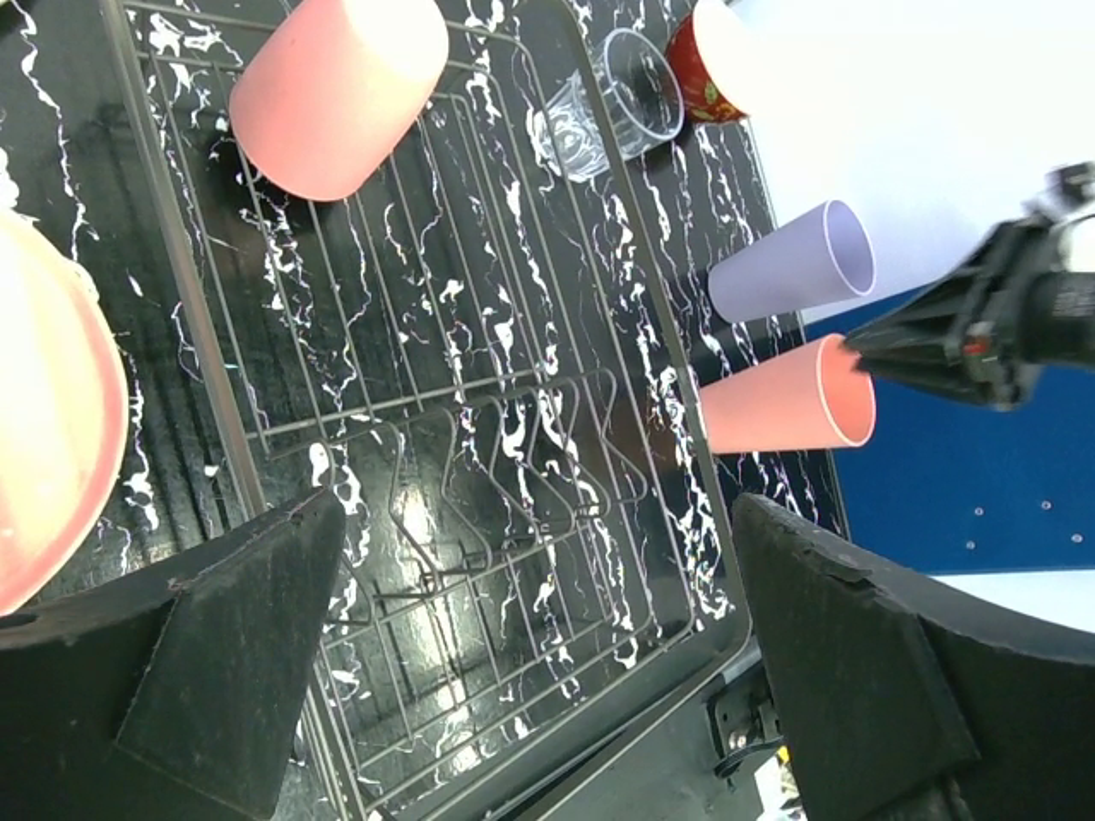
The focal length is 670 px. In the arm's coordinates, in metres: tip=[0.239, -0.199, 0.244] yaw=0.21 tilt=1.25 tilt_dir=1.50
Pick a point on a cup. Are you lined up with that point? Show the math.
Cup: pixel (339, 81)
Where the gripper would land if it went straight down: (231, 557)
Gap right in the image ~ -0.014 m (measured in the arm's xy plane; from this camera angle, the point appears right of the landing spot)
Gap up in the image ~ 0.197 m
Image right, in the arm's axes = (cos(yaw), sin(yaw)) = (cos(0.21), sin(0.21)) = (0.978, 0.208)
Image up, in the arm's axes = (-sin(yaw), cos(yaw)) = (-0.208, 0.978)
Move = gap right * image right + gap up * image up = -0.014 * (0.978, 0.208) + 0.197 * (-0.208, 0.978) = (-0.055, 0.190) m
Target = tip + move = (0.239, -0.199) + (-0.055, 0.190) = (0.184, -0.009) m
Distance to move = sqrt((-0.055)**2 + 0.190**2) = 0.198 m
Lined up (within 0.02 m)? 0.198 >= 0.02, so no
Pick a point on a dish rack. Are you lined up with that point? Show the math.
Dish rack: pixel (416, 346)
Where the gripper would land if it went straight down: (231, 557)
Gap right in the image ~ 0.090 m
Gap up in the image ~ 0.134 m
Image right, in the arm's axes = (cos(yaw), sin(yaw)) = (cos(0.21), sin(0.21)) = (0.978, 0.208)
Image up, in the arm's axes = (-sin(yaw), cos(yaw)) = (-0.208, 0.978)
Move = gap right * image right + gap up * image up = 0.090 * (0.978, 0.208) + 0.134 * (-0.208, 0.978) = (0.060, 0.150) m
Target = tip + move = (0.239, -0.199) + (0.060, 0.150) = (0.299, -0.049) m
Distance to move = sqrt(0.060**2 + 0.150**2) = 0.162 m
Lined up (within 0.02 m)? 0.162 >= 0.02, so no
